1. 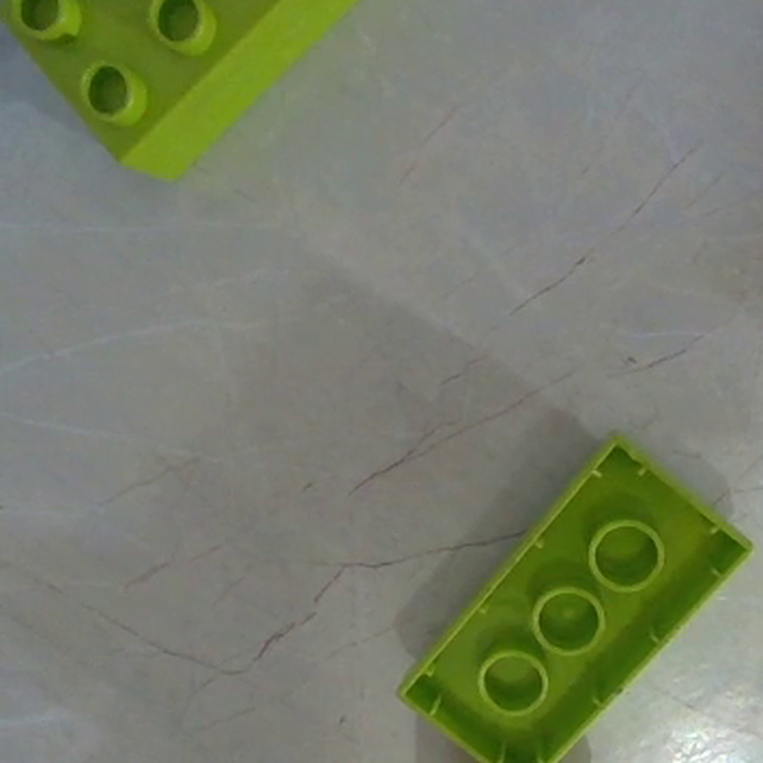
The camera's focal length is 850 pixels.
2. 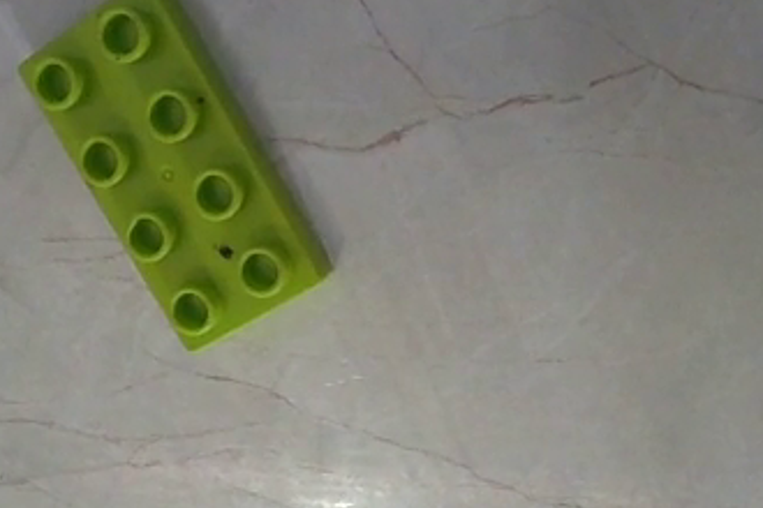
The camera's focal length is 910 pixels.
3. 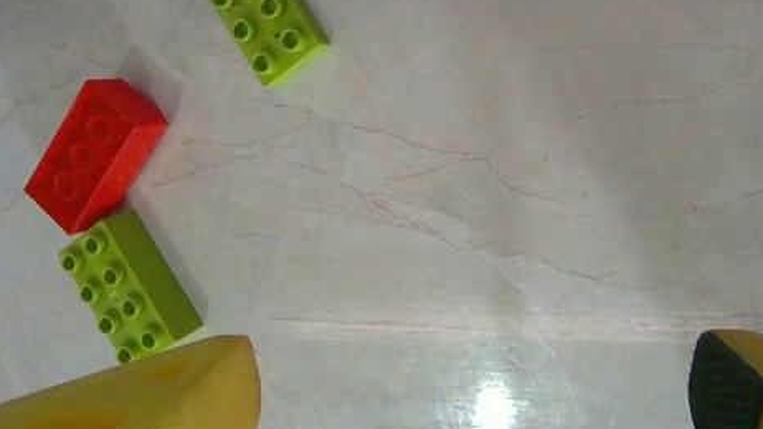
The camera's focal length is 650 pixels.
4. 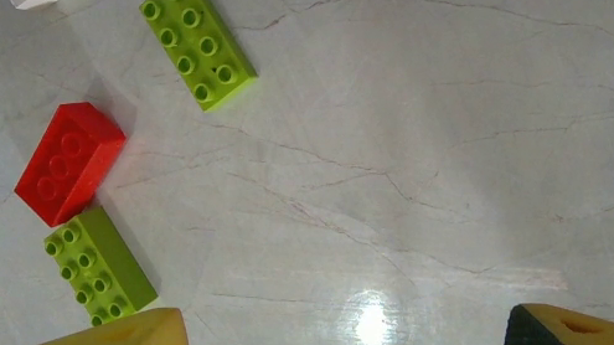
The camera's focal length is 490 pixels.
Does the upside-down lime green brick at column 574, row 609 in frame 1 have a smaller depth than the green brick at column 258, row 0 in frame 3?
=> yes
